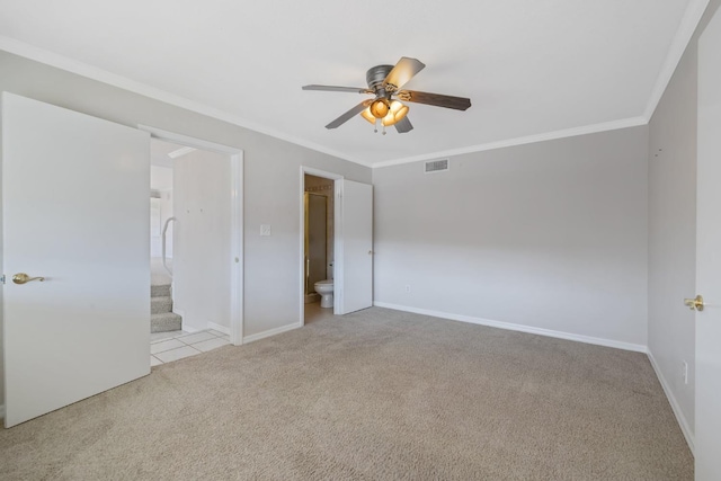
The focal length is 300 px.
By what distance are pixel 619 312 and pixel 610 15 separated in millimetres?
2854

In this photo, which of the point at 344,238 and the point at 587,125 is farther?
the point at 344,238

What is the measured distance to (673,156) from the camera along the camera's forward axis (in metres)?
2.16

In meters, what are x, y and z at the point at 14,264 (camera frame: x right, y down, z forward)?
(-2.12, 0.14, 1.84)

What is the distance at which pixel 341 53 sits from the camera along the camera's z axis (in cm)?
201

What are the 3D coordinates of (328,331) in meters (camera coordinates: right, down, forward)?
(-0.39, 1.12, 3.69)

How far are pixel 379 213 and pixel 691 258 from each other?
3.69 m

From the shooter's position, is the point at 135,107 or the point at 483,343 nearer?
the point at 135,107

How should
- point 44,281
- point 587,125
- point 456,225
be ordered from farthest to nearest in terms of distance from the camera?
point 456,225
point 587,125
point 44,281

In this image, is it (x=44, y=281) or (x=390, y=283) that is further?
(x=390, y=283)

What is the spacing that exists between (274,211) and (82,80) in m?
1.88

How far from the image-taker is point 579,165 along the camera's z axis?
3365mm

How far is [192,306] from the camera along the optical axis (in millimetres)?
4012

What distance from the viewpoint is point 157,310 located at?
429cm

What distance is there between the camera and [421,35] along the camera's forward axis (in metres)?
1.82

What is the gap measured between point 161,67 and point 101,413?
2.44 metres

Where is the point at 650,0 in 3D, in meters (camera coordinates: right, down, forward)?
(1.48, -1.22, 1.53)

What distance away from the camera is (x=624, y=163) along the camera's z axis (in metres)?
3.14

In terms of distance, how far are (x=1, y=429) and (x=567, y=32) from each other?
4.12 metres

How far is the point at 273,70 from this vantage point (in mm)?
2238

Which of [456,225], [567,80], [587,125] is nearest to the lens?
[567,80]

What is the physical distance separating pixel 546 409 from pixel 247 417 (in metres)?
2.01

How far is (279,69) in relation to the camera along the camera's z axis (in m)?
2.22
